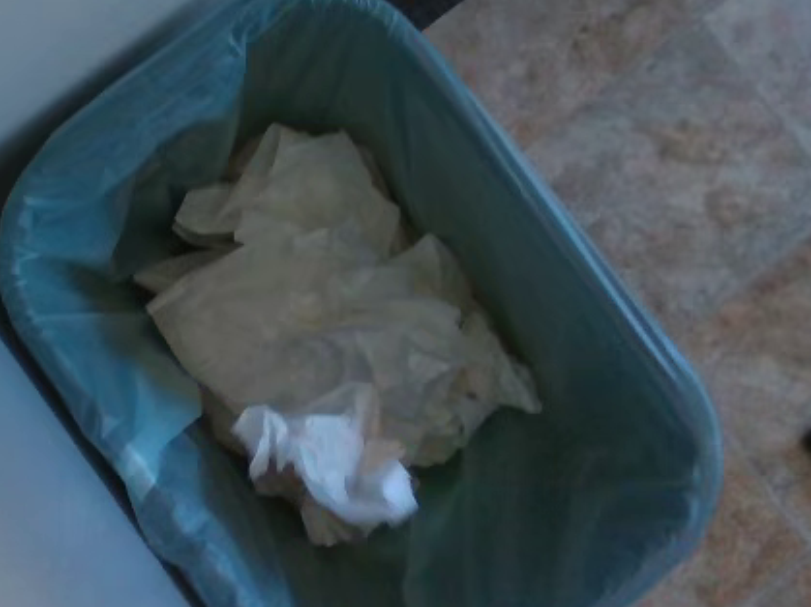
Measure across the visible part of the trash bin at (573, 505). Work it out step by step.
Real span ~ 26.5 cm
Opposite edges: (142, 526), (554, 199)
Span in pixels = sqrt((554 - 142)**2 + (526 - 199)**2) = 526 px
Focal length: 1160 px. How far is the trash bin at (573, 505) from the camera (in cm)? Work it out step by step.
Depth = focal length * real span / span in pixels = 1160 * 26.5 / 526 = 58.4 cm
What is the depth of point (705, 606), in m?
0.918
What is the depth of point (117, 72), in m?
0.593
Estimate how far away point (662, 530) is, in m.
0.589
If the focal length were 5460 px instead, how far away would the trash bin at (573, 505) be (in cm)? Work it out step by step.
Depth = focal length * real span / span in pixels = 5460 * 26.5 / 526 = 275.1 cm
